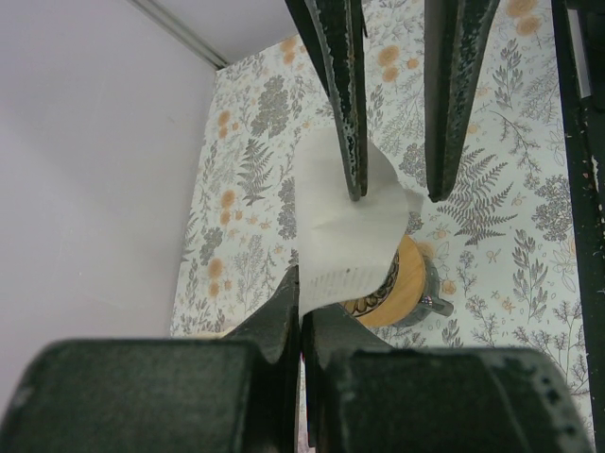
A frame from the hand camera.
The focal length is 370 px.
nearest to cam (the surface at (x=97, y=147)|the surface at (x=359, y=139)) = surface at (x=359, y=139)
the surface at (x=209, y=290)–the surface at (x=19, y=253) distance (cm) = 31.5
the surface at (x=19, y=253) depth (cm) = 58.4
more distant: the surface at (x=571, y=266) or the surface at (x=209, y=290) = surface at (x=209, y=290)
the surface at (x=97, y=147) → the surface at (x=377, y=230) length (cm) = 74.7
